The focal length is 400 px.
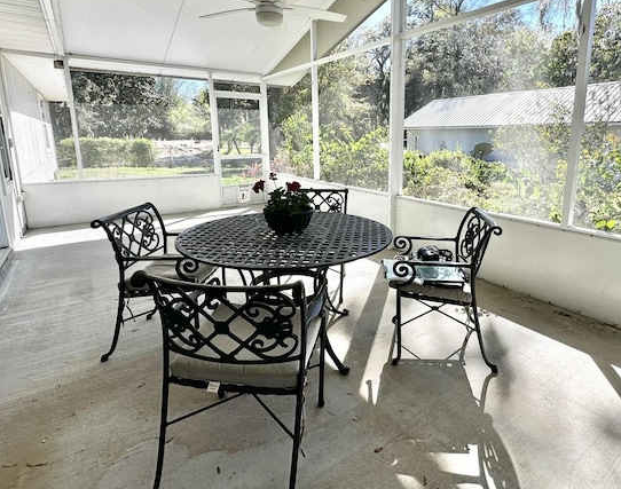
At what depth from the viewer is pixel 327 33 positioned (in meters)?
5.53

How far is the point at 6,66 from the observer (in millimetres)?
5333

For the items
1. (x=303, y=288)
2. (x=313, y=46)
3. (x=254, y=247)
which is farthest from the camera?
(x=313, y=46)

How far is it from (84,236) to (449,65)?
4.92m

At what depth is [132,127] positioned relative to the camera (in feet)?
21.0

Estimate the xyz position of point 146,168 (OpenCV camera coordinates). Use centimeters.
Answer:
(-279, -128, 663)

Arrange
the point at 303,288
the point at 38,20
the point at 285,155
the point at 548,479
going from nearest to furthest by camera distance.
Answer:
1. the point at 303,288
2. the point at 548,479
3. the point at 38,20
4. the point at 285,155

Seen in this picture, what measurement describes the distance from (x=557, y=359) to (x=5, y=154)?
5.99 meters

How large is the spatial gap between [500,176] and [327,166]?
9.17ft

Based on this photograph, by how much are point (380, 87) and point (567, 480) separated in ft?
13.6

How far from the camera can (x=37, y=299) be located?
3.24m

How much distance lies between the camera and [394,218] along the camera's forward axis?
465 cm

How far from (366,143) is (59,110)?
472cm

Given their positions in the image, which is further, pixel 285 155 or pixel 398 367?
pixel 285 155

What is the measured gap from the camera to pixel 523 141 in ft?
10.9

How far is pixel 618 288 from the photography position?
2773 mm

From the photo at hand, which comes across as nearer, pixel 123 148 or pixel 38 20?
pixel 38 20

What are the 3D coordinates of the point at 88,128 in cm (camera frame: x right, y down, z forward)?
(-344, -180, 603)

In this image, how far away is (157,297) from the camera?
1.34 meters

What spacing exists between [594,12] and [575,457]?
2.78 metres

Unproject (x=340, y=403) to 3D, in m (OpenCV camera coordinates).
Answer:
(0.15, 0.79, 1.98)

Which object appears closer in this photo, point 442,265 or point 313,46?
point 442,265

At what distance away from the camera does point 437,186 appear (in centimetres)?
419
